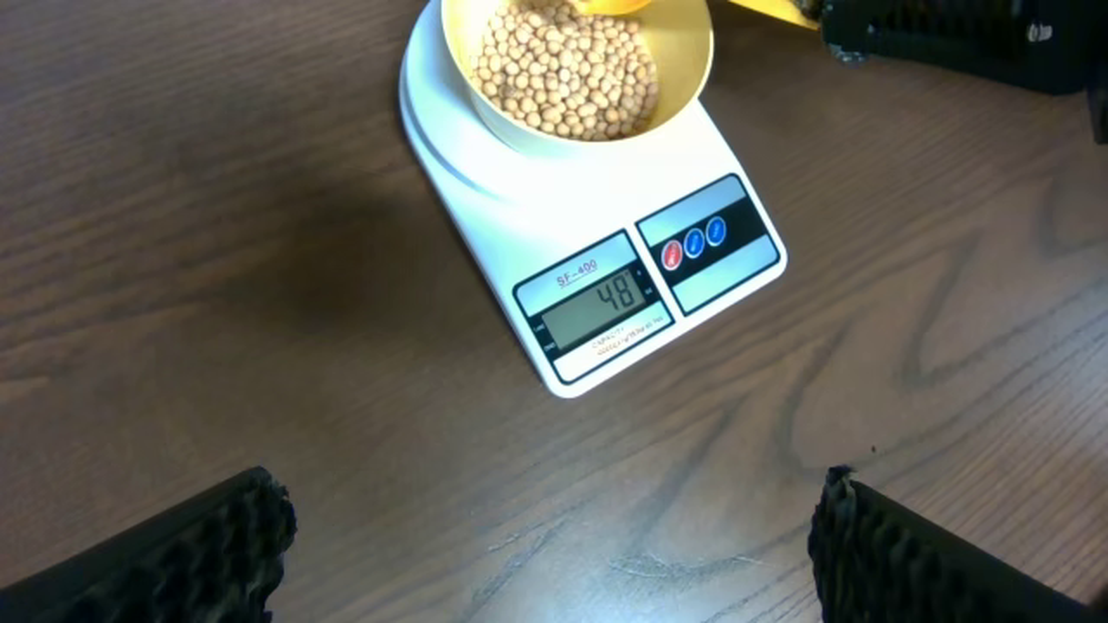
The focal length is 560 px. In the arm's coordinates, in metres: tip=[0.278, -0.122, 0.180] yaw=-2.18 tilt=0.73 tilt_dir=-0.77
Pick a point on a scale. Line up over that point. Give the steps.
Scale: at (596, 260)
Spot straight below the gripper: (500, 478)
Offset right in the image ~ 0.043 m
Offset up in the image ~ 0.106 m
Image right, in the arm's axes = (cos(yaw), sin(yaw)) = (cos(-2.18), sin(-2.18)) = (-0.572, -0.820)
Image up, in the arm's axes = (-sin(yaw), cos(yaw)) = (0.820, -0.572)
Move = offset right * image right + offset up * image up = 0.043 * (-0.572, -0.820) + 0.106 * (0.820, -0.572) = (0.062, -0.096) m
Target = tip + move = (0.278, -0.122) + (0.062, -0.096) = (0.340, -0.218) m
Distance to move = sqrt(0.062**2 + (-0.096)**2) = 0.114 m
Lined up before moving (within 0.02 m)? 0.114 >= 0.02, so no
